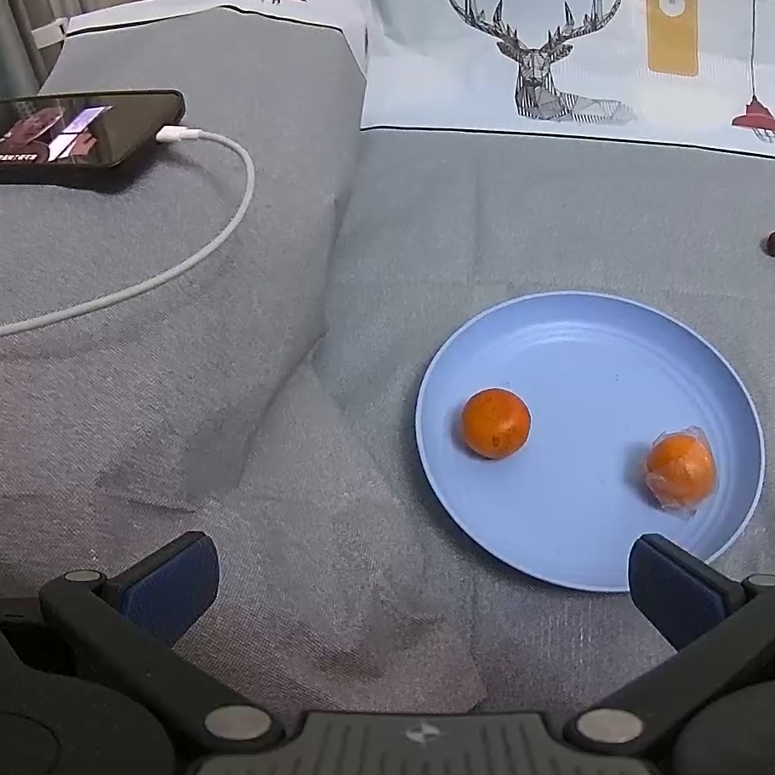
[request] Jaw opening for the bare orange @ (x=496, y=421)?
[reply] 3.7 centimeters
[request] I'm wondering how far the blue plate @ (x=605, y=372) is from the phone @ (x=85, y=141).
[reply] 32.7 centimeters
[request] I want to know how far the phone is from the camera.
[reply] 27.2 centimeters
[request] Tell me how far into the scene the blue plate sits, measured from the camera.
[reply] 38.3 centimeters
